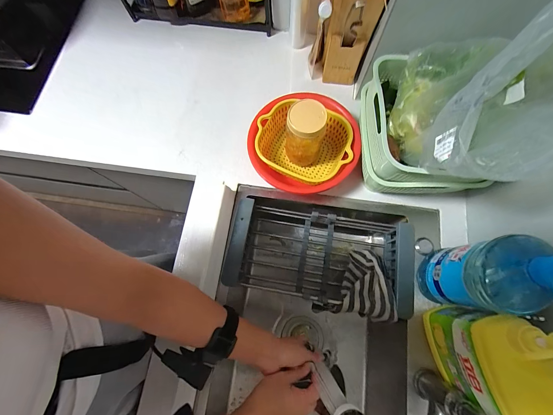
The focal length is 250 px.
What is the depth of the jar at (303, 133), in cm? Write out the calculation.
Endpoints: (309, 98), (300, 166)
Real size ≈ 13.8 cm
Apparent size = √((309 − 300)² + (166 − 98)²) = 69 px
Depth = focal length × real size / apparent size = 250 × 13.8 / 69 = 50.0 cm
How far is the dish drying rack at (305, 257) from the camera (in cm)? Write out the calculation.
Endpoints: (229, 236), (413, 270)
Real size ≈ 42.3 cm
Apparent size = √((413 − 229)² + (270 − 236)²) = 187 px
Depth = focal length × real size / apparent size = 250 × 42.3 / 187 = 56.6 cm
